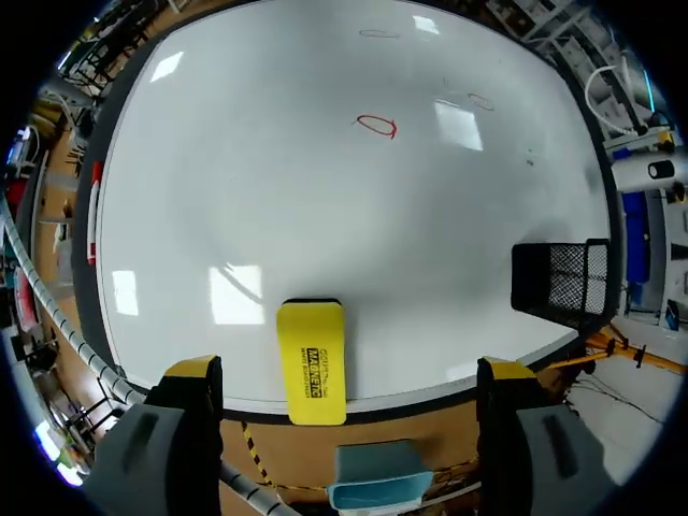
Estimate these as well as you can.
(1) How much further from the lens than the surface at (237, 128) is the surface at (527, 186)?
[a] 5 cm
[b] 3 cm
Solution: b
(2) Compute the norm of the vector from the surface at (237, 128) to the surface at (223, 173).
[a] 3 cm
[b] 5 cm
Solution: b
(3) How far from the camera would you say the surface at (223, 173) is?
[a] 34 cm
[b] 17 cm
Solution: b
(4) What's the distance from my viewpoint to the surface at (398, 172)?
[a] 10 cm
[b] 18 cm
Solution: b
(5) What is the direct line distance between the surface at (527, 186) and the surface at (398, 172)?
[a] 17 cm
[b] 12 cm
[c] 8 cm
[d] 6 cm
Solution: a
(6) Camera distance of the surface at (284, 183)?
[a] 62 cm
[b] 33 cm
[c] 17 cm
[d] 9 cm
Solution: c
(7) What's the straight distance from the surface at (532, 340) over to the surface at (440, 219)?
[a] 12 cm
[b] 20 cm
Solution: b
